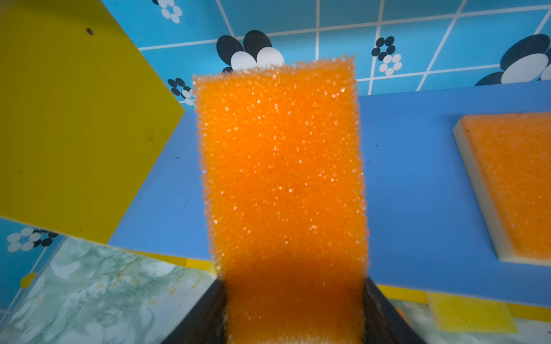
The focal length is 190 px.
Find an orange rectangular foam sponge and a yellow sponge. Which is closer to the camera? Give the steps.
Orange rectangular foam sponge: at (504, 144), depth ≈ 16.4 cm
Yellow sponge: at (462, 314), depth ≈ 20.7 cm
Compare the depths: 16.4 < 20.7
Closer to the camera: orange rectangular foam sponge
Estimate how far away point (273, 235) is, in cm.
8.4
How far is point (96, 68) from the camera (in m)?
0.199
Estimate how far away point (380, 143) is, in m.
0.211
